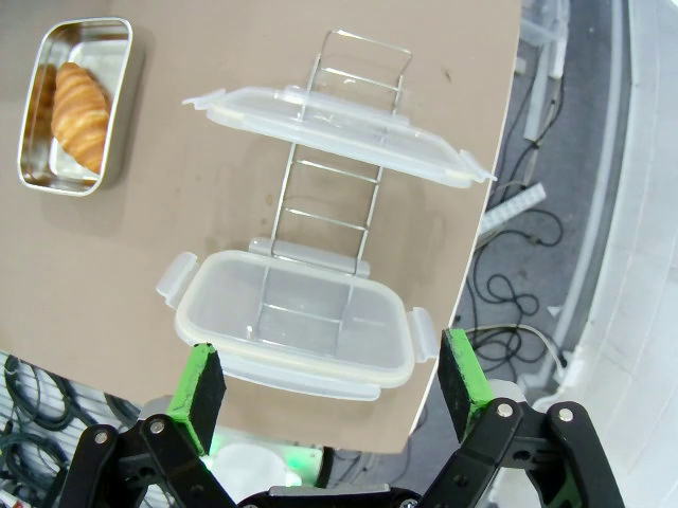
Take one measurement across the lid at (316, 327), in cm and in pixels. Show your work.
True size ~ 18.5 cm
Opposite edges: (181, 298), (412, 349)
Size in the image = sqrt((412 - 181)**2 + (349 - 298)**2) = 237 px
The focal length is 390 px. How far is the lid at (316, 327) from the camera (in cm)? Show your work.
Depth = focal length * true size / size in the image = 390 * 18.5 / 237 = 30.4 cm
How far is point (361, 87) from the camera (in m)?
0.362
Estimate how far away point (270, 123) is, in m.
0.213
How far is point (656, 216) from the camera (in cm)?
104.2
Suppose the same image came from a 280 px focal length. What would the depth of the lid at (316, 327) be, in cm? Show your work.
Depth = focal length * true size / size in the image = 280 * 18.5 / 237 = 21.9 cm
